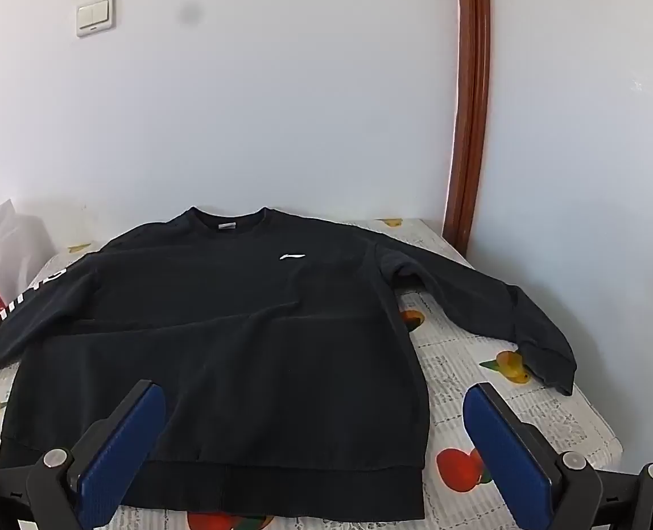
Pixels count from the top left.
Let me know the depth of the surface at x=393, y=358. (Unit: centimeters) 41.1 centimeters.
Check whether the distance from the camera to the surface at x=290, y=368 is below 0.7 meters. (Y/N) Y.
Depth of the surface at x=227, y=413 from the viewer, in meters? 0.331 meters.
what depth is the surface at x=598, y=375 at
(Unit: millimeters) 452 millimeters.
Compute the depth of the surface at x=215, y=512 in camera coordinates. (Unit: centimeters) 24.5 centimeters.
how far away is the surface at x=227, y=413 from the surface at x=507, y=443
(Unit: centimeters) 31.5 centimeters.
